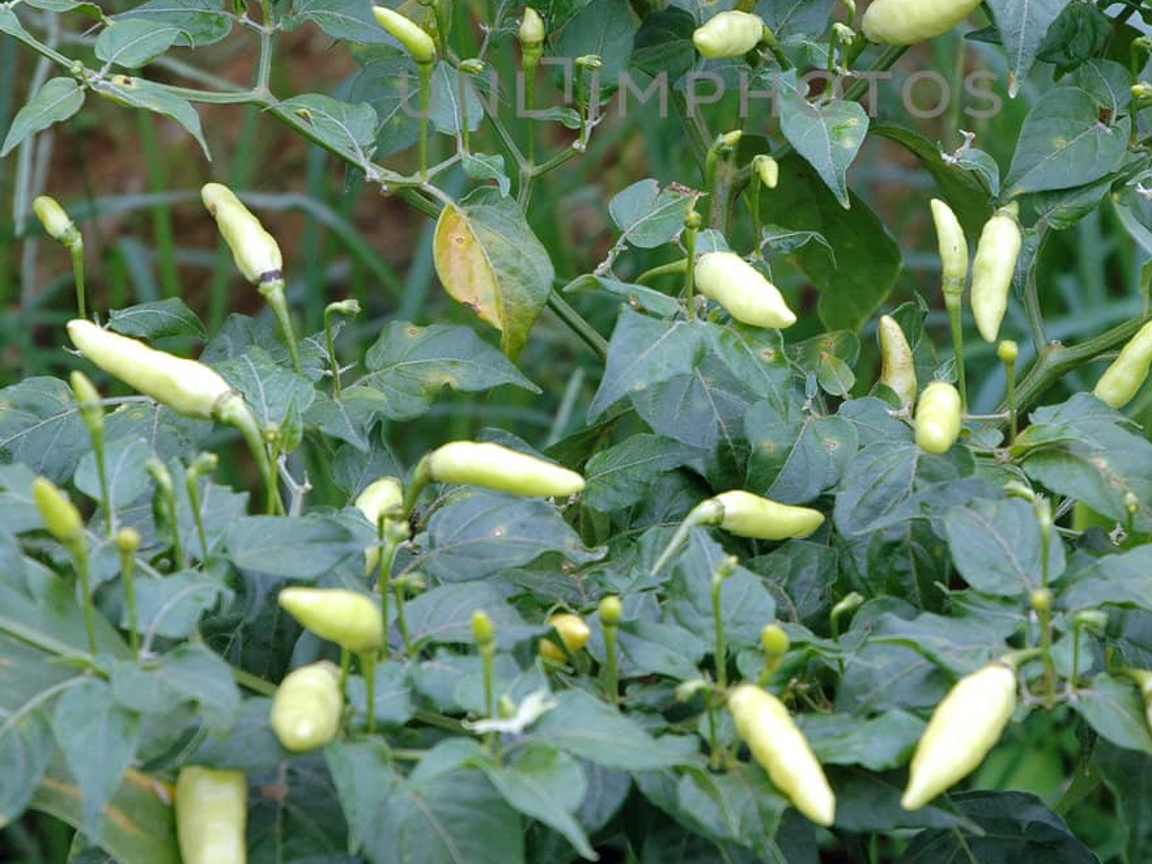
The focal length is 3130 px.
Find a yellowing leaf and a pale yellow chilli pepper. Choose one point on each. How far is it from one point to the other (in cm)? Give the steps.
Yellowing leaf: at (494, 265), depth ≈ 69.9 cm
Pale yellow chilli pepper: at (157, 373), depth ≈ 63.5 cm
Difference across the image ≈ 6.7 cm
Depth difference = 69.9 − 63.5 = 6.4 cm
Straight-line distance = √(difference across the image² + depth difference²) = √(6.7² + 6.4²) = 9.3 cm
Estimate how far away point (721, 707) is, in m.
0.604
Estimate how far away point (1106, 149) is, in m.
0.692
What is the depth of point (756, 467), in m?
0.667
